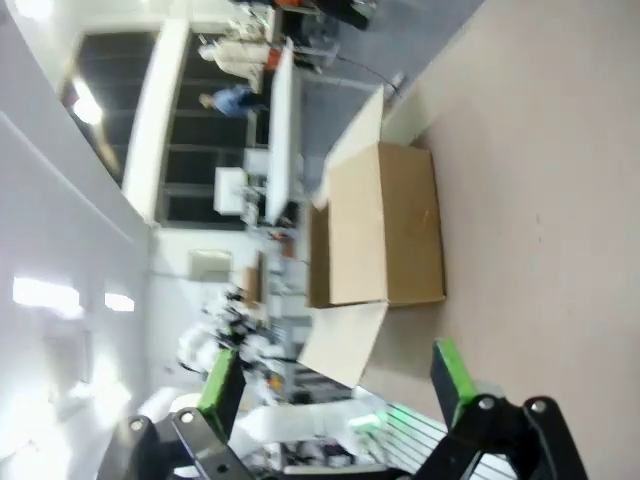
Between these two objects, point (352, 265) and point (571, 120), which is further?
point (352, 265)

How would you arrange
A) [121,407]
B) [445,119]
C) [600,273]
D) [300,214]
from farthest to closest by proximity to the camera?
[300,214]
[121,407]
[445,119]
[600,273]

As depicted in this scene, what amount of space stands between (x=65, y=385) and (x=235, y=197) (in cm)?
372.9

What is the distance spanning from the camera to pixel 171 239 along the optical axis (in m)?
5.698

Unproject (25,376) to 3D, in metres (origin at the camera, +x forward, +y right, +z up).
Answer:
(1.740, -1.990, -0.865)

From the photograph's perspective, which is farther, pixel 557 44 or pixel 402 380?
pixel 402 380

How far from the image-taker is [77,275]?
279.4 centimetres

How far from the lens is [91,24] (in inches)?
165.98

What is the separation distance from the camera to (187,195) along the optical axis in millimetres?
5827

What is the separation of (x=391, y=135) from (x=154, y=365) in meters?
5.777

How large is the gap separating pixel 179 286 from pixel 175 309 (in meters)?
0.388

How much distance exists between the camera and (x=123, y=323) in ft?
13.561

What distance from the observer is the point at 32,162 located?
6.232 ft

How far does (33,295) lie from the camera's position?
198.2 cm

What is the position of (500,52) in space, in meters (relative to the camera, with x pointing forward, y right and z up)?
(0.392, 0.241, 0.262)

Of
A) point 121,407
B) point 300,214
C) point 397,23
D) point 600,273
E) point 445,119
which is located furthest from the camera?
point 300,214

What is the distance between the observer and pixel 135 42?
482.1 cm

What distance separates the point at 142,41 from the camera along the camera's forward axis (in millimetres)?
4865

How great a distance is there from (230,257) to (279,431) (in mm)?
5309

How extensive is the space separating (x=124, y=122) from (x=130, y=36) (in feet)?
5.491

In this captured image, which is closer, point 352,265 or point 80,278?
point 352,265

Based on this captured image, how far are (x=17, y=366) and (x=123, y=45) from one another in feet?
17.544

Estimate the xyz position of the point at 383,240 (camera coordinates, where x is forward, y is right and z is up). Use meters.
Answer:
(0.501, 0.088, 0.011)
